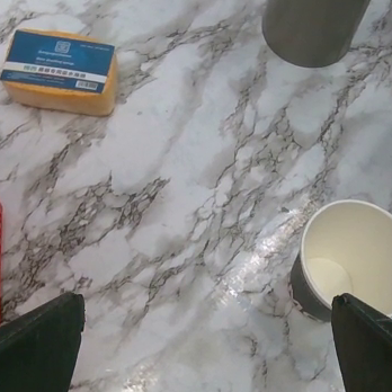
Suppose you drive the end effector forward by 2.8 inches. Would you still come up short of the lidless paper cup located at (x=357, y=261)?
Yes

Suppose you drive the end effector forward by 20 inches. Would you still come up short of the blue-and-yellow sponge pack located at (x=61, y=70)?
No

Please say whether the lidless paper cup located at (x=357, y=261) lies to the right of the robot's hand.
Yes

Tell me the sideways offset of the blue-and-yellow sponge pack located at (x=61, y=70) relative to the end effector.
6.0 inches left

